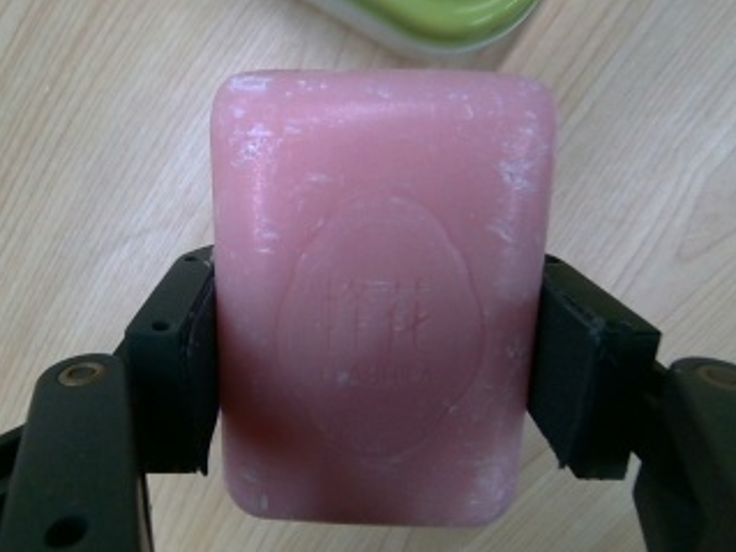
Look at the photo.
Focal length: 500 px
Question: Width across the pink soap bar, please.
Options: 3.2 in | 8.6 in | 1.9 in | 5.2 in
Answer: 1.9 in

